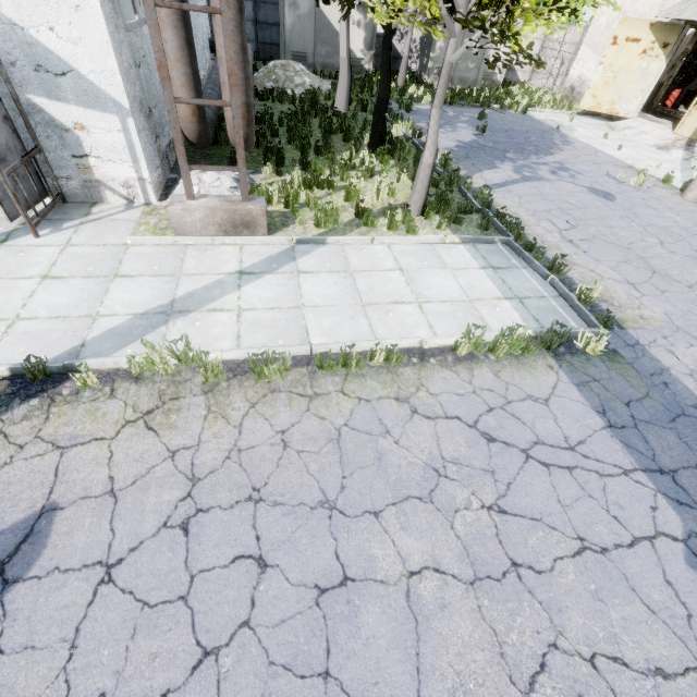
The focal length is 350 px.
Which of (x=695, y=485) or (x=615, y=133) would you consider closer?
(x=695, y=485)

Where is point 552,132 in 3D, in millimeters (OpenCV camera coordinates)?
(9833, -10410, 16781)

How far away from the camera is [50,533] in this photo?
10.2ft

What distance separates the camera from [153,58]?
8094 millimetres

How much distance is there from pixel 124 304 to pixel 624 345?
806 centimetres

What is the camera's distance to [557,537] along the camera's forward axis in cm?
354

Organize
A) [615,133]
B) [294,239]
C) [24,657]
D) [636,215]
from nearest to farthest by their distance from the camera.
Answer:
[24,657]
[294,239]
[636,215]
[615,133]

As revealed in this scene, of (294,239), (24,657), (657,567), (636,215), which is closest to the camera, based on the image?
(24,657)

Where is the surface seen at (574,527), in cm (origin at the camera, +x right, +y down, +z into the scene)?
(235, 186, 362)

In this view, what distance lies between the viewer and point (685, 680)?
2.85m

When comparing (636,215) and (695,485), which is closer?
(695,485)

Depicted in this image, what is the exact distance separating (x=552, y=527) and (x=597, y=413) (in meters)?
1.96

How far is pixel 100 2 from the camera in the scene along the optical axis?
5492 millimetres

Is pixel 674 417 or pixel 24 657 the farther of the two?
pixel 674 417

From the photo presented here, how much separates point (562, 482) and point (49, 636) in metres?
4.93

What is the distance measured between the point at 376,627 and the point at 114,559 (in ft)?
7.59

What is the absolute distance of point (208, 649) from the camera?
2.68 meters

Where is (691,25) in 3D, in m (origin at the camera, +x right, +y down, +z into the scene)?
(16.54, -15.59, 16.83)

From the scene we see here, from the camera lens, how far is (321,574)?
311cm

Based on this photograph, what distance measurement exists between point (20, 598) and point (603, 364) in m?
7.34

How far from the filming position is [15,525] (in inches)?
123

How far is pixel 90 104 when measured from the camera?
629 cm

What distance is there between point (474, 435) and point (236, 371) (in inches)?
123
